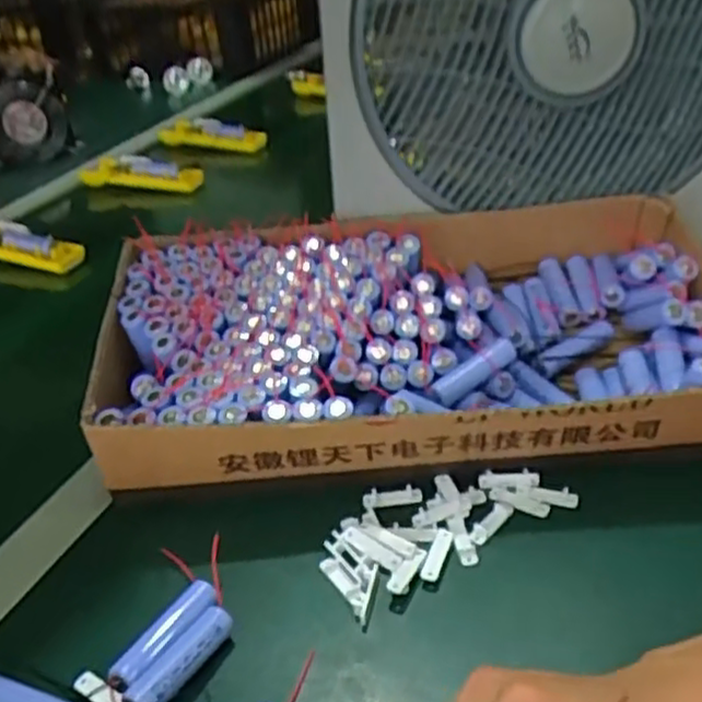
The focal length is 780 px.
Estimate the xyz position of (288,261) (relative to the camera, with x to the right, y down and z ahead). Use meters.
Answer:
(-0.047, -0.067, 0.580)

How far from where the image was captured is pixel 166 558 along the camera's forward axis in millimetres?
462

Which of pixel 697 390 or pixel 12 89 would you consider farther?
pixel 12 89

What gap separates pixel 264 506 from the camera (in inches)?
19.27

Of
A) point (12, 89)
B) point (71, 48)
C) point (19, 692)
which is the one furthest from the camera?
point (71, 48)

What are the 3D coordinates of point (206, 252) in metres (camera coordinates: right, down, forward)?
(-0.110, -0.075, 0.588)

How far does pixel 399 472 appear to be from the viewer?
19.38 inches

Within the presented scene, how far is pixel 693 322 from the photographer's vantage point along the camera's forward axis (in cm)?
53.8

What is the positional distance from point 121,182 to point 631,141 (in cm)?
63.1

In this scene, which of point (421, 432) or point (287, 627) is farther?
point (421, 432)

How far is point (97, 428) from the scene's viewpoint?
45.2cm

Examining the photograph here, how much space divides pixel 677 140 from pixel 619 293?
17.7 centimetres

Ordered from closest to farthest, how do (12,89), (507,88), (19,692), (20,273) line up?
1. (19,692)
2. (507,88)
3. (20,273)
4. (12,89)

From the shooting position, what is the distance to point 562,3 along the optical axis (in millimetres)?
547

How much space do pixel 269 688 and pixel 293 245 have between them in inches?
12.59

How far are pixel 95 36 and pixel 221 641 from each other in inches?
57.11

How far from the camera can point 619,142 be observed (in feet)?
2.108

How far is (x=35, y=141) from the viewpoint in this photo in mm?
1111

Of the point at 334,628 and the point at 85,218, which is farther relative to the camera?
the point at 85,218

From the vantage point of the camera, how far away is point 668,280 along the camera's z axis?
1.819 feet

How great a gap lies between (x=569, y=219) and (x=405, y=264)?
14.3cm

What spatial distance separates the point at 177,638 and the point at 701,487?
1.089 feet

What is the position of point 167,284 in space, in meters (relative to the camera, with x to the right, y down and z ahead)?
(-0.133, -0.048, 0.561)
